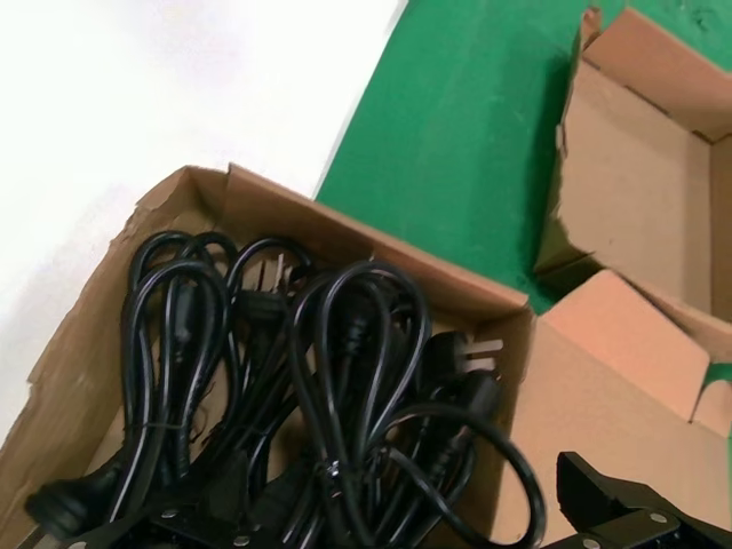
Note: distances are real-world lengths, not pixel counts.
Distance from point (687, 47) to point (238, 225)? 41.6 centimetres
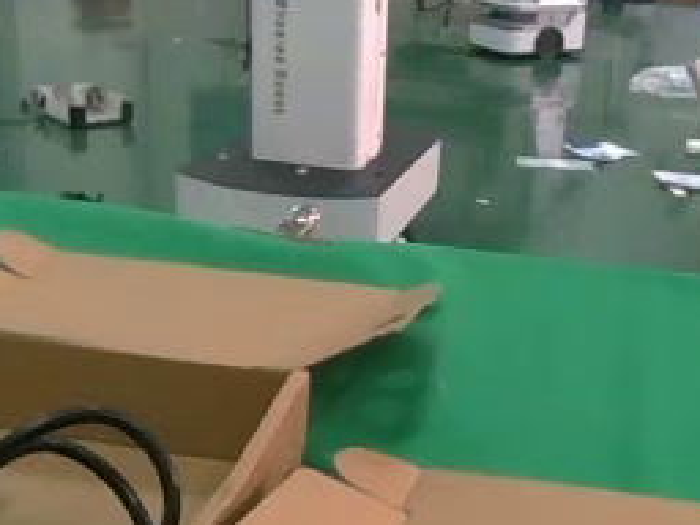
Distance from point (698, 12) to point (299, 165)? 442.2 centimetres
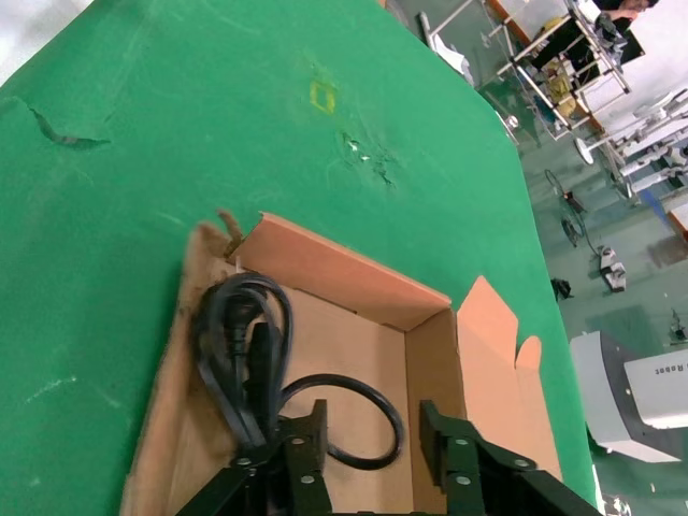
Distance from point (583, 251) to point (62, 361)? 388.4 centimetres
